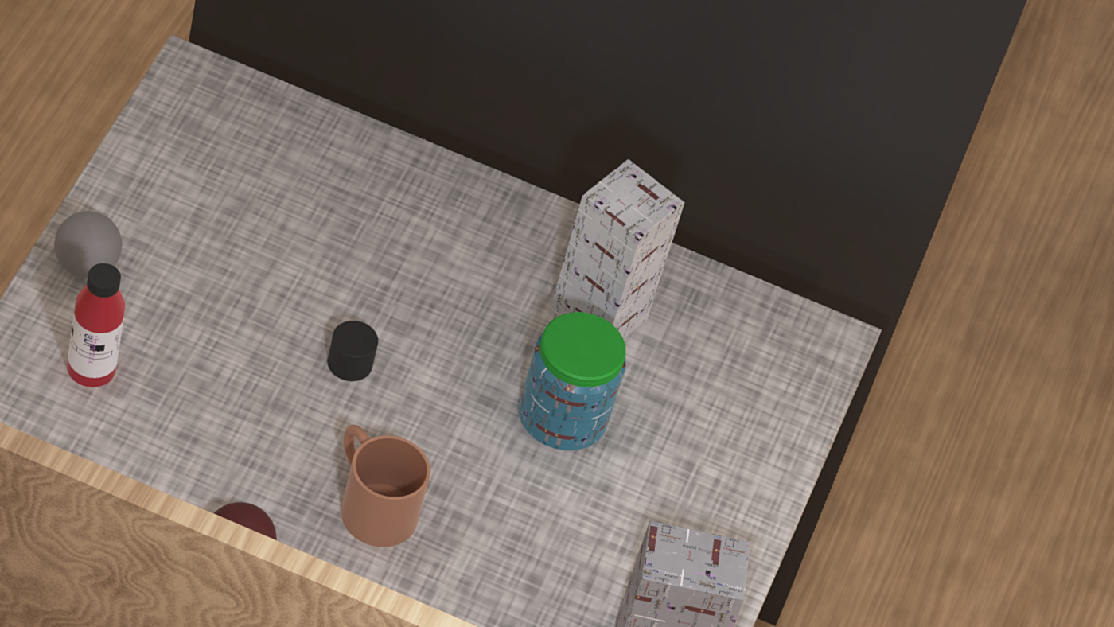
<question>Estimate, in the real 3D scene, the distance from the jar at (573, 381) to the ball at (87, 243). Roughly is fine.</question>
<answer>Approx. 0.5 meters.</answer>
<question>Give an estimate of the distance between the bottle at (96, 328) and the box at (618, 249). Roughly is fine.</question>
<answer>Approx. 0.5 meters.</answer>
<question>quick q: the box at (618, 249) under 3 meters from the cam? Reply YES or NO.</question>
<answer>NO.</answer>
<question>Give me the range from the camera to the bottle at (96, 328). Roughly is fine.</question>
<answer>Approx. 3.6 meters.</answer>
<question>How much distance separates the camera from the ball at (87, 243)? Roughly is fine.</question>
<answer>Approx. 3.7 meters.</answer>
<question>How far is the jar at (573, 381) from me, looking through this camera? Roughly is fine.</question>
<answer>Approx. 3.6 meters.</answer>
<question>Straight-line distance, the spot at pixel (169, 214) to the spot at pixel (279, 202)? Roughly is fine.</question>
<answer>Approx. 0.1 meters.</answer>
